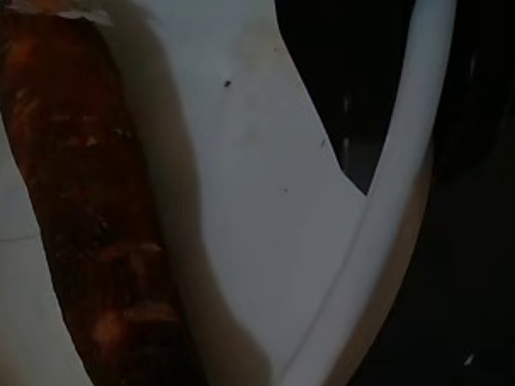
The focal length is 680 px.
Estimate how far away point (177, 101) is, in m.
0.15
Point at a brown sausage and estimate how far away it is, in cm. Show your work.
Location: (104, 249)
Endpoints: (48, 264), (161, 230)
Apparent size = √((161 - 48)² + (264 - 230)²) = 118 px
Physical size ≈ 2.3 cm
Distance = focal length · physical size / apparent size = 680 · 2.3 / 118 = 13.3 cm
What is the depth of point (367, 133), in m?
0.08
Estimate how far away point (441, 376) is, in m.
0.48
